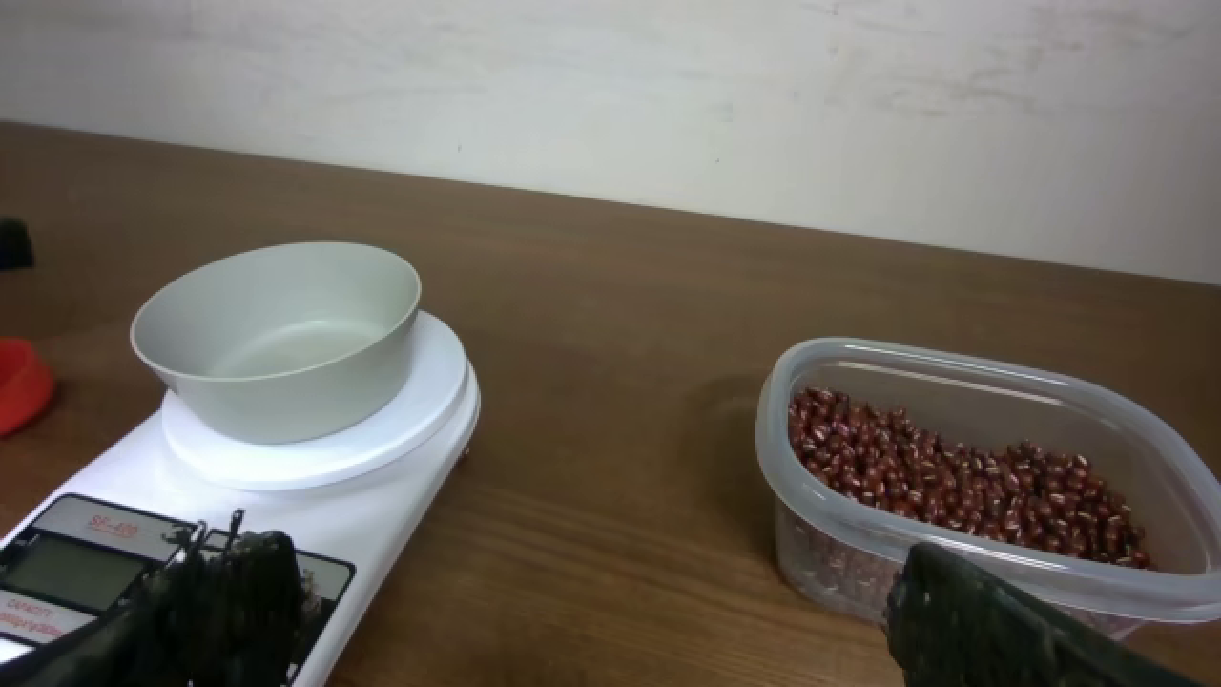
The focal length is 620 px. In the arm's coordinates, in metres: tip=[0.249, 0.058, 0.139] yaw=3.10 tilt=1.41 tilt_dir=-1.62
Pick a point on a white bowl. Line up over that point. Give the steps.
White bowl: at (287, 382)
Where the gripper would land: below the image
Error right in the image ≈ -0.124 m
Error up in the image ≈ 0.132 m
Image right, in the arm's axes = (cos(yaw), sin(yaw)) = (cos(3.10), sin(3.10)) = (-0.999, 0.042)
Image up, in the arm's axes = (-sin(yaw), cos(yaw)) = (-0.042, -0.999)
Move = error right × image right + error up × image up = -0.124 × (-0.999, 0.042) + 0.132 × (-0.042, -0.999) = (0.118, -0.137) m
New position = tip + move = (0.249, 0.058) + (0.118, -0.137) = (0.367, -0.079) m
Distance to move = √(0.118² + (-0.137)²) = 0.181 m
Lined up before moving (within 0.02 m)? 0.181 ≥ 0.02, so no
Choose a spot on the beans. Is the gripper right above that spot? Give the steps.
Beans: at (954, 478)
Where the gripper would land: below the image
Error right in the image ≈ 0.148 m
Error up in the image ≈ 0.124 m
Image right, in the arm's axes = (cos(yaw), sin(yaw)) = (cos(3.10), sin(3.10)) = (-0.999, 0.042)
Image up, in the arm's axes = (-sin(yaw), cos(yaw)) = (-0.042, -0.999)
Move = error right × image right + error up × image up = 0.148 × (-0.999, 0.042) + 0.124 × (-0.042, -0.999) = (-0.153, -0.118) m
New position = tip + move = (0.249, 0.058) + (-0.153, -0.118) = (0.096, -0.060) m
Distance to move = √((-0.153)² + (-0.118)²) = 0.193 m
Lined up (within 0.02 m)? 0.193 ≥ 0.02, so no
